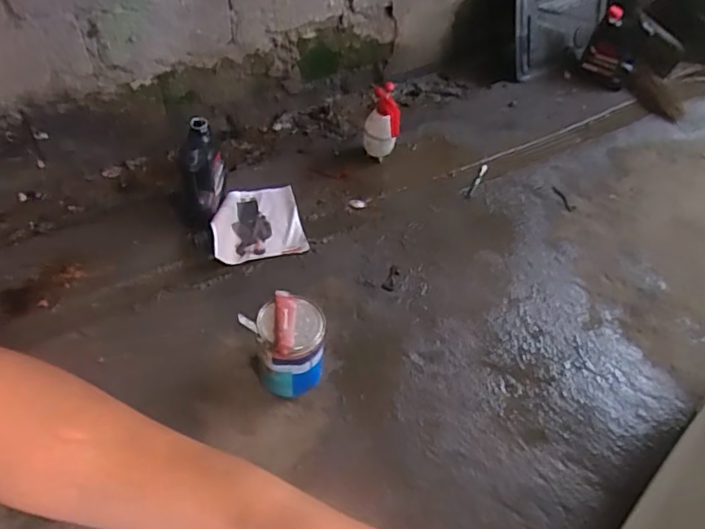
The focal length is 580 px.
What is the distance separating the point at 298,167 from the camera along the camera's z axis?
6.119 ft

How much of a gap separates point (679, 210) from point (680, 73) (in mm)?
653

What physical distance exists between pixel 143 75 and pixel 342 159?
651mm

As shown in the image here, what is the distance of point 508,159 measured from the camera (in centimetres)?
193.6

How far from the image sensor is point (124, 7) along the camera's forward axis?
1.534 m

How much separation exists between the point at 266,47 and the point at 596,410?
1.422m

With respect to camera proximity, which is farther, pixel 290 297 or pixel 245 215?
pixel 245 215

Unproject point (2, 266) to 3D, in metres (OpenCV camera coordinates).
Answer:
(-0.969, 0.006, 1.590)

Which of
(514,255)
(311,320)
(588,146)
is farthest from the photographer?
(588,146)

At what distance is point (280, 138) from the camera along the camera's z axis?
201.1cm

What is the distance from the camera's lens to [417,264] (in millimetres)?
1706

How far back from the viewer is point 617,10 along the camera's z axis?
1955 millimetres

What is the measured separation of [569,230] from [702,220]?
43.5 centimetres

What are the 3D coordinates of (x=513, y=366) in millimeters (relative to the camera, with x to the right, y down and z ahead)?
(422, 268, 1510)

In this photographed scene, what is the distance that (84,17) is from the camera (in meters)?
1.518

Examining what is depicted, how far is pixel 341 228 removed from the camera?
5.759 ft

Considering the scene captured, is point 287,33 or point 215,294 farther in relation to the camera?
point 287,33

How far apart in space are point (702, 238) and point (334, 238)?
1153 millimetres

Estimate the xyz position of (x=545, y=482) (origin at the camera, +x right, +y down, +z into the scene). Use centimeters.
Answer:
(44.6, 50.5, 133.3)

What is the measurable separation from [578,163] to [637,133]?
0.951 ft

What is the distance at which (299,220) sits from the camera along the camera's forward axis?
1759mm

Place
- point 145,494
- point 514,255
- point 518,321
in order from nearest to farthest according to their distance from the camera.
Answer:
point 145,494 → point 518,321 → point 514,255

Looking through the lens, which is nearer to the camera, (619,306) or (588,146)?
(619,306)
